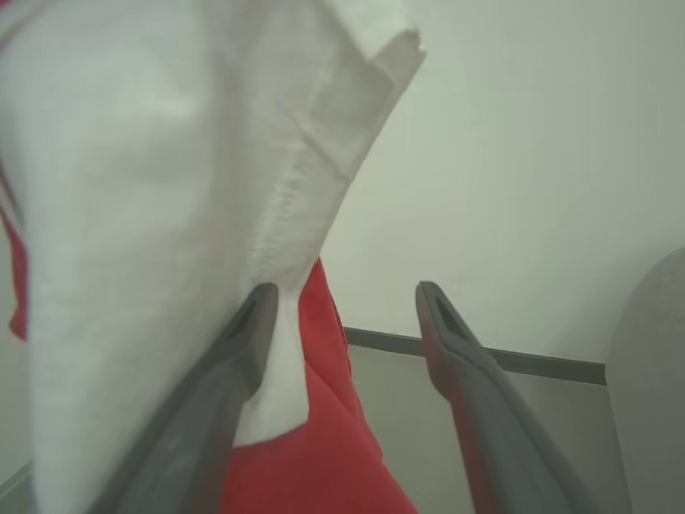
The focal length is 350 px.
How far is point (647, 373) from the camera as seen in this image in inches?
14.13

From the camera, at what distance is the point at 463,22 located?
0.48 m

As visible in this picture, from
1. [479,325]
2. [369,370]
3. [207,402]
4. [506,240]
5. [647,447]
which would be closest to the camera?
[207,402]

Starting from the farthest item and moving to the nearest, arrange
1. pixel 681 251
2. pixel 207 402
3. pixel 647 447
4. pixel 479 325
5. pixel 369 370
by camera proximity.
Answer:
pixel 369 370 → pixel 479 325 → pixel 681 251 → pixel 647 447 → pixel 207 402

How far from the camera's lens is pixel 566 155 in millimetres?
487

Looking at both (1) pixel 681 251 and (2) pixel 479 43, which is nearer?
(1) pixel 681 251

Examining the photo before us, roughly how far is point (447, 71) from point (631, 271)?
41.0 centimetres

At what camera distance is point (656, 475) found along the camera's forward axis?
0.980 ft

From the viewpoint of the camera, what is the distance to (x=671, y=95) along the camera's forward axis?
40.7 centimetres

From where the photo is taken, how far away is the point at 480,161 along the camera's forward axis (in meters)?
0.54

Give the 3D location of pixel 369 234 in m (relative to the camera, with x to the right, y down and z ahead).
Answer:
(0.053, -0.043, 0.685)

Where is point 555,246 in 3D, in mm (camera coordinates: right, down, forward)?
(340, -17, 542)

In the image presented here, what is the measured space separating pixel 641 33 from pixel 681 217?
24.4 cm

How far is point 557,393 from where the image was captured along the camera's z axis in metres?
0.61

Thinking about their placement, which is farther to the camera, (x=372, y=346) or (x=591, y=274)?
(x=372, y=346)

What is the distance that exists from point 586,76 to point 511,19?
4.73 inches

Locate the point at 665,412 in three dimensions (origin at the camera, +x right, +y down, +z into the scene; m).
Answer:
(0.318, 0.152, 0.307)

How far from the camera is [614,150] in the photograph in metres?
0.46

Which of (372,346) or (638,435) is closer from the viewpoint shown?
(638,435)

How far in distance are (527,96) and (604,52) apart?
3.75 inches

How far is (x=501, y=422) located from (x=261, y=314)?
6.6 centimetres

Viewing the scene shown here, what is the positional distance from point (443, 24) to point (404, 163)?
19.5 cm

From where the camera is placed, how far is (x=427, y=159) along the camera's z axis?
577 millimetres
